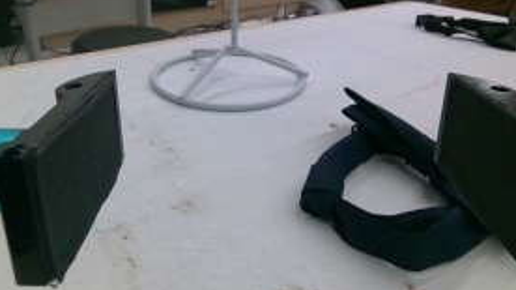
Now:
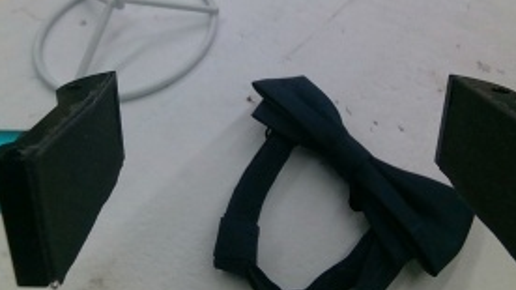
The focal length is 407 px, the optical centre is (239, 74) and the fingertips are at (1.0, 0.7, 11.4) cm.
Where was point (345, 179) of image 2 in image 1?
[424, 174]
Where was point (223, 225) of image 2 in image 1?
[313, 171]
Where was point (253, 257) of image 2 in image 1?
[339, 195]
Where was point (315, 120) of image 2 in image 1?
[401, 125]
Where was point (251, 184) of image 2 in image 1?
[340, 153]
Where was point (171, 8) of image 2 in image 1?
[268, 63]
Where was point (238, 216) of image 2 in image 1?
[327, 168]
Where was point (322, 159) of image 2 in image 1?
[402, 163]
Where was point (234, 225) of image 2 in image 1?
[324, 172]
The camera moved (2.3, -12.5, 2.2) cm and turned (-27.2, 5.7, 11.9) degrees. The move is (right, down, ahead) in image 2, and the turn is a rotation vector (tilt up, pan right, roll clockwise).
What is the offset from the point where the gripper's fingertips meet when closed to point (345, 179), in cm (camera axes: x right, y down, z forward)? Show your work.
Same point in image 1: (424, 174)
Lens distortion: small
Corrected for the turn = (424, 174) rotated by (27.2, -5.7, -11.9) degrees = (376, -58)
Disparity in y = -58 - 179 = -237 px
Pixels from centre = -58 - 74 = -132 px
Depth = (focal length * move down - pixels from centre * move ahead) / disparity = (407 * (-12.5) - (-132) * 2.2) / (-237) = (-5087.5 - (-290.4)) / (-237) = -4797.1 / (-237) = 20.2 cm
Right of the camera = (x - centre x) * depth / focal length = (345 - 239) * 20.2 / 407 = 5.3 cm
Down from the camera = (y - centre y) * depth / focal length = (179 - 74) * 20.2 / 407 = 5.2 cm
Offset = (right, down, depth) - fingertips = (5.3, 5.2, 20.2) - (1.0, 0.7, 11.4) = (4.3, 4.5, 8.8) cm
Would closing now pinch that exact spot? no
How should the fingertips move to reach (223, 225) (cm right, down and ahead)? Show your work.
Same point in image 1: (313, 171)
Lens distortion: small
Corrected for the turn = (313, 171) rotated by (27.2, -5.7, -11.9) degrees = (270, -38)
Disparity in y = -38 - 225 = -263 px
Pixels from centre = -38 - 74 = -112 px
Depth = (focal length * move down - pixels from centre * move ahead) / disparity = (407 * (-12.5) - (-112) * 2.2) / (-263) = (-5087.5 - (-246.4)) / (-263) = -4841.1 / (-263) = 18.4 cm
Right of the camera = (x - centre x) * depth / focal length = (223 - 239) * 18.4 / 407 = -0.7 cm
Down from the camera = (y - centre y) * depth / focal length = (225 - 74) * 18.4 / 407 = 6.8 cm
Offset = (right, down, depth) - fingertips = (-0.7, 6.8, 18.4) - (1.0, 0.7, 11.4) = (-1.7, 6.1, 7.0) cm
Would closing now pinch that exact spot? no
